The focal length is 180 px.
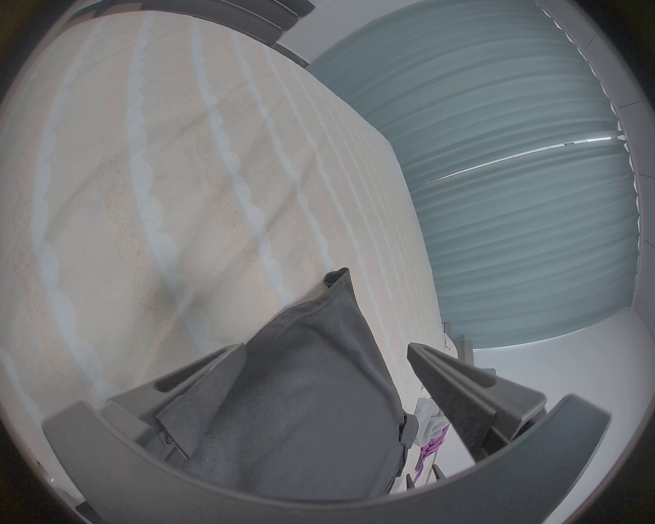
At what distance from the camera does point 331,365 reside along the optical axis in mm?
180

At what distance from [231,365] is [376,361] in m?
0.231

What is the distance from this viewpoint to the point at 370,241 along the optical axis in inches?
13.13

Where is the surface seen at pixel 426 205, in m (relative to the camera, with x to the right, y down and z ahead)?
(0.784, -0.444, 1.253)

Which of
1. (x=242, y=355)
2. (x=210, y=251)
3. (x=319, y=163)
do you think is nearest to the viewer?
(x=242, y=355)

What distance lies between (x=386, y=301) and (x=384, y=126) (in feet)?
4.896

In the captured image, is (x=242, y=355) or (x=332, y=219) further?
(x=332, y=219)

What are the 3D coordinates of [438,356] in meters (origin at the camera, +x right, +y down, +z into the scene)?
(0.054, 0.046, 0.071)

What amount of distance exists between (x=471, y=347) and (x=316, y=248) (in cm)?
211.3

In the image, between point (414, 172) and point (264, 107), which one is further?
point (414, 172)

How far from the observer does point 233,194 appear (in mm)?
135

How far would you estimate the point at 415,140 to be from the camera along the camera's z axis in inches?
43.97

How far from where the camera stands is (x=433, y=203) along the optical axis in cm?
122.0

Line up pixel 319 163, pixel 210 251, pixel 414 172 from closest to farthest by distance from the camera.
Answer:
pixel 210 251, pixel 319 163, pixel 414 172

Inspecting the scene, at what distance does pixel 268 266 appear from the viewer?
15.2cm

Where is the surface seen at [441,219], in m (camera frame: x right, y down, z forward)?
(0.900, -0.331, 1.228)

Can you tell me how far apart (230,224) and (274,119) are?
0.170 metres

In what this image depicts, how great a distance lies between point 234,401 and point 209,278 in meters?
0.091

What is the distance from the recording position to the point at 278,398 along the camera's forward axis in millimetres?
124

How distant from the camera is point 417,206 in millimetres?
1296

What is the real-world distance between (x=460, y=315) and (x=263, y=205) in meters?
1.914

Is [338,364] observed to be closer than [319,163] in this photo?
Yes

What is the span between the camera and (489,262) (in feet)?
3.658
